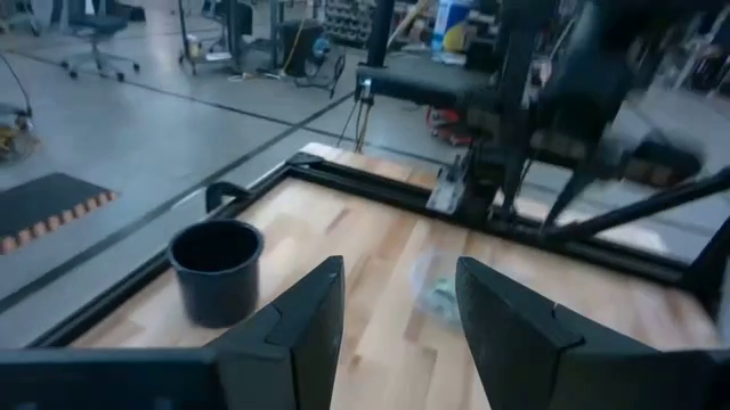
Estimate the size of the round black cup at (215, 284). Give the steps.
Physical size ≈ 12.4 cm
Edge pixels: (215, 221), (215, 327)
Size in pixels = 327 − 221 = 106 px
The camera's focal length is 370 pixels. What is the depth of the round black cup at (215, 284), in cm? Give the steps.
Distance from the camera = focal length × physical size ÷ size in pixels = 370 × 12.4 ÷ 106 = 43.3 cm
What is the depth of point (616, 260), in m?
0.605
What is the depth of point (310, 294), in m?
0.080
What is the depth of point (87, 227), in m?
1.851
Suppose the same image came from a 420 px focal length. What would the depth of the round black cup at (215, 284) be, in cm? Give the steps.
Distance from the camera = focal length × physical size ÷ size in pixels = 420 × 12.4 ÷ 106 = 49.1 cm
